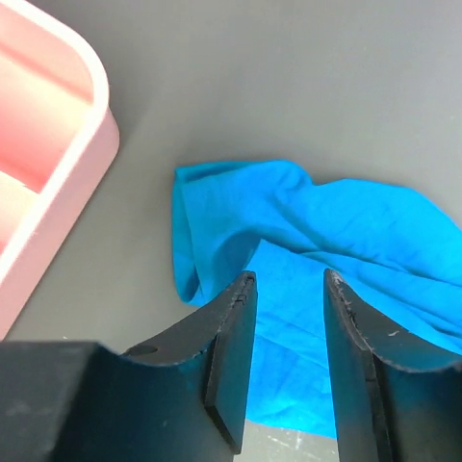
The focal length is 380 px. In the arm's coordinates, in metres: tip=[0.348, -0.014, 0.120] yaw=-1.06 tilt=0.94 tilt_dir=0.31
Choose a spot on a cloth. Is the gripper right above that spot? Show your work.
Cloth: at (258, 217)
Going straight down, the gripper lands at: (248, 266)
Error right in the image ≈ 0.004 m
Error up in the image ≈ 0.032 m
Image right, in the arm's axes = (cos(yaw), sin(yaw)) = (cos(-1.06), sin(-1.06)) = (0.489, -0.872)
Image up, in the arm's axes = (-sin(yaw), cos(yaw)) = (0.872, 0.489)
Move = error right · image right + error up · image up = 0.004 · (0.489, -0.872) + 0.032 · (0.872, 0.489) = (0.030, 0.012) m
Goal = tip + move = (0.348, -0.014) + (0.030, 0.012) = (0.378, -0.002) m
Distance to move = √(0.030² + 0.012²) = 0.032 m
Lined up (within 0.02 m)? 0.032 ≥ 0.02, so no
